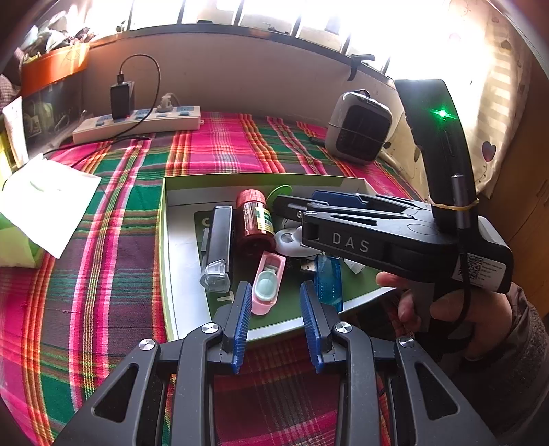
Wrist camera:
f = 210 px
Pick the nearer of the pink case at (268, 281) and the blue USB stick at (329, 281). The pink case is closer.
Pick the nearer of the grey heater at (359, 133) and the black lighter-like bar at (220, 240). The black lighter-like bar is closer.
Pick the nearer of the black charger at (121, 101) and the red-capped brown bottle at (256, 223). The red-capped brown bottle is closer.
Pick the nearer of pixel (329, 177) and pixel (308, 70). Pixel (329, 177) is closer.
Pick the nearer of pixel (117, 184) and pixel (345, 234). Pixel (345, 234) is closer.
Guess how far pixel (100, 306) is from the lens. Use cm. Close to 11.1 cm.
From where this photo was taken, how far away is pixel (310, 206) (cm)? It's roughly 13.7 cm from the lens.
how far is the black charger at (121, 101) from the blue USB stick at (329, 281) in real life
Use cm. roughly 41.3 cm
